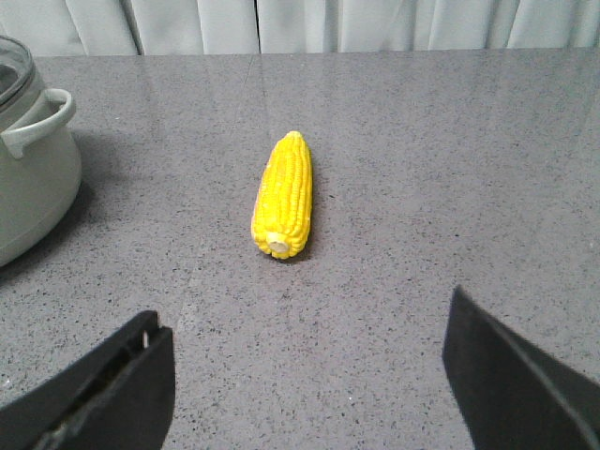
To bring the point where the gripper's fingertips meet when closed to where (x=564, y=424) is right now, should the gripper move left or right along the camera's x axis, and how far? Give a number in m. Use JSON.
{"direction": "right", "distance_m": 0.035}

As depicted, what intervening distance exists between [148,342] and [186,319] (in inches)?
11.11

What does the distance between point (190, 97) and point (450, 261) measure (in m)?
0.42

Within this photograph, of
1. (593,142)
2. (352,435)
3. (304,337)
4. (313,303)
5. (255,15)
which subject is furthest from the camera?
(255,15)

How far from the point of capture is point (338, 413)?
309 millimetres

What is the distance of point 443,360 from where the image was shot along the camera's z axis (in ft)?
0.39

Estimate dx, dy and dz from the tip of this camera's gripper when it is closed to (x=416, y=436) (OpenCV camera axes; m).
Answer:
(0.073, 0.110, 0.181)

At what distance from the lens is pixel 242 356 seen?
0.34m

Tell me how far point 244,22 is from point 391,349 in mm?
567

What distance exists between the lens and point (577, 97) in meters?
0.61

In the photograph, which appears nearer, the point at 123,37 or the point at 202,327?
the point at 202,327

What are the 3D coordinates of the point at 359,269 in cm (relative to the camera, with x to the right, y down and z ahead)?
(5.5, 4.8, 40.2)

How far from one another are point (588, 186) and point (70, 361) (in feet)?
1.64

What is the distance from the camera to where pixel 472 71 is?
0.67 m

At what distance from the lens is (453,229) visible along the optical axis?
43.4 centimetres

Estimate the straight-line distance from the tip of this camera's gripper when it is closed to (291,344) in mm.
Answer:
242

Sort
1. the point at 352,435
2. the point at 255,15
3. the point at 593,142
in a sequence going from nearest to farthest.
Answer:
1. the point at 352,435
2. the point at 593,142
3. the point at 255,15

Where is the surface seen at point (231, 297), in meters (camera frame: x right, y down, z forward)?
(-0.055, 0.070, 0.385)

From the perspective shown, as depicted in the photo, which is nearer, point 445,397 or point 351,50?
point 445,397

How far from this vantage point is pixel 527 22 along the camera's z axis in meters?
0.70

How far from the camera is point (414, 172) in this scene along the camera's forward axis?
502mm

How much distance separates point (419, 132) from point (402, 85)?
0.12 m

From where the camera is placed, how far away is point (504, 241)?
0.42 metres

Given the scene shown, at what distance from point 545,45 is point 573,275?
48.5 centimetres

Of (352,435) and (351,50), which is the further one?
(351,50)

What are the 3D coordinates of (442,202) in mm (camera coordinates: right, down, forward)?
(145, -11, 463)

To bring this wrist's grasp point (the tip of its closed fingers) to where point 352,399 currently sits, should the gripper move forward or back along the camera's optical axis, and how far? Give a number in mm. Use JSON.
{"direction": "forward", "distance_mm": 200}
